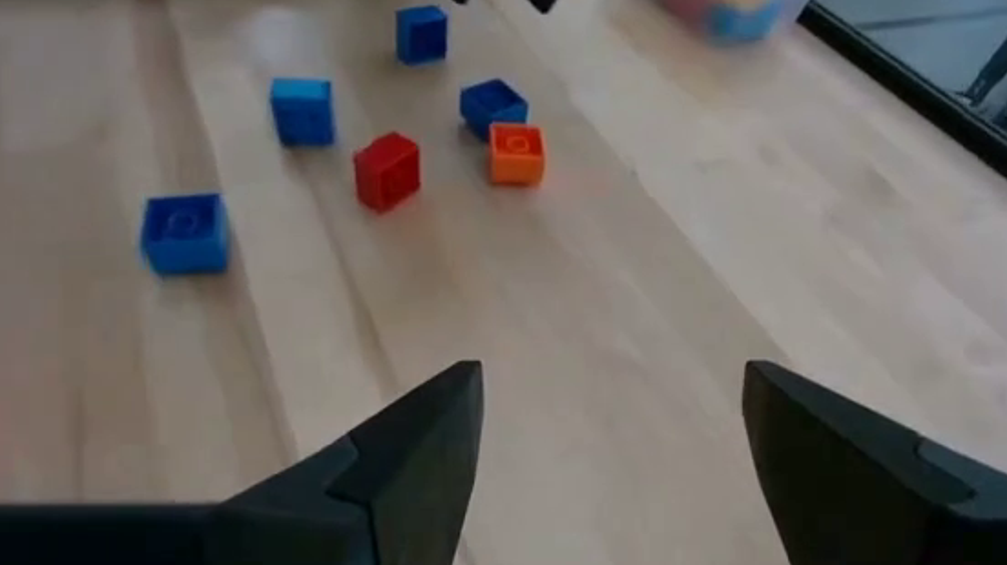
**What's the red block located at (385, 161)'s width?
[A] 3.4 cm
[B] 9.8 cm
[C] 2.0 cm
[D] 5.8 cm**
A

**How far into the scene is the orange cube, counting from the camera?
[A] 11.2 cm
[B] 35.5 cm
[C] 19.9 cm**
B

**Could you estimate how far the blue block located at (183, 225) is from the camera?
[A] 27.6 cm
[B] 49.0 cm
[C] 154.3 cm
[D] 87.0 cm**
A

